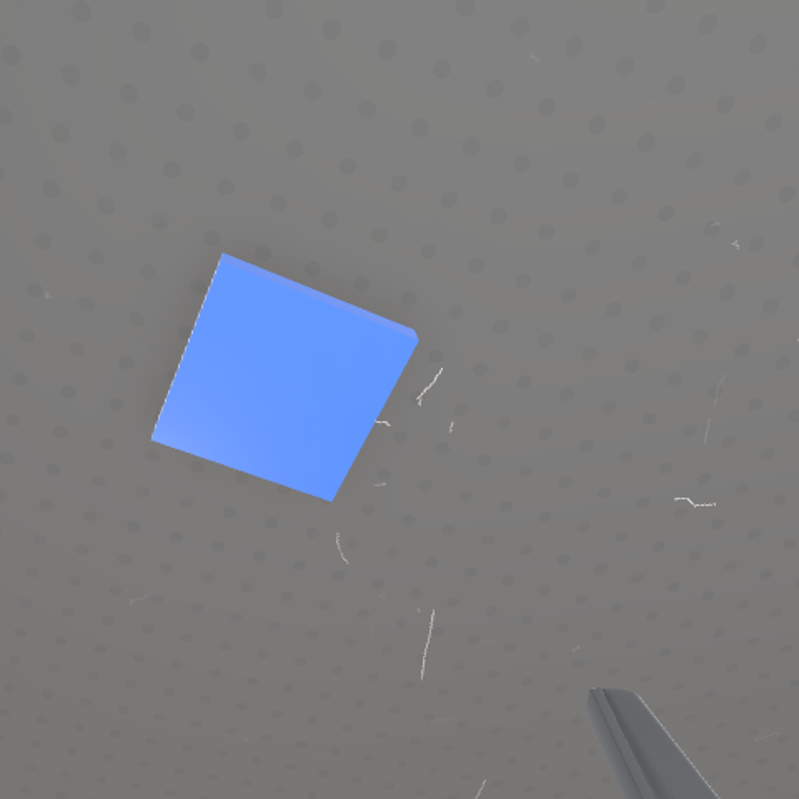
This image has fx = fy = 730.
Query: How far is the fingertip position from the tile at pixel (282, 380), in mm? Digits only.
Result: 111
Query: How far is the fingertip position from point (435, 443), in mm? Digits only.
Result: 130
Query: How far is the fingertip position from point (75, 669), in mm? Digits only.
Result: 187
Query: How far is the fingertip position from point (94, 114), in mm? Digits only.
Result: 148
